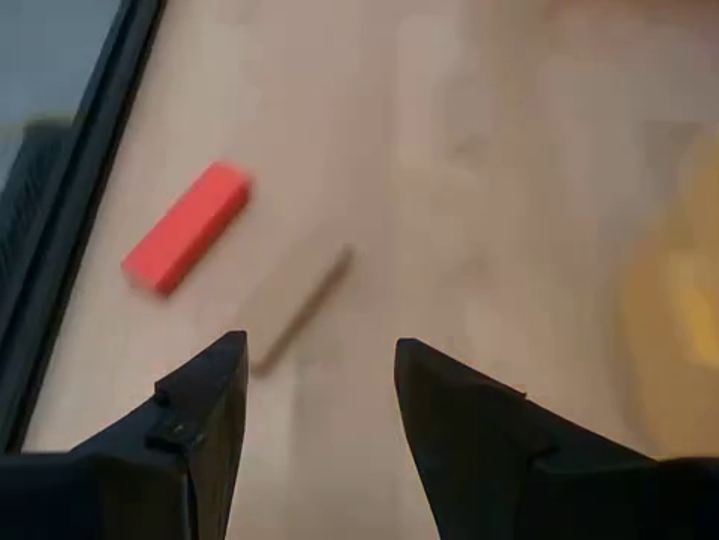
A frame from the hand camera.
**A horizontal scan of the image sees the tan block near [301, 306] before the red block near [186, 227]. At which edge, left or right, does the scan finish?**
left

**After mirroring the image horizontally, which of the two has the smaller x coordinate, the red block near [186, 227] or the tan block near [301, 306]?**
the tan block

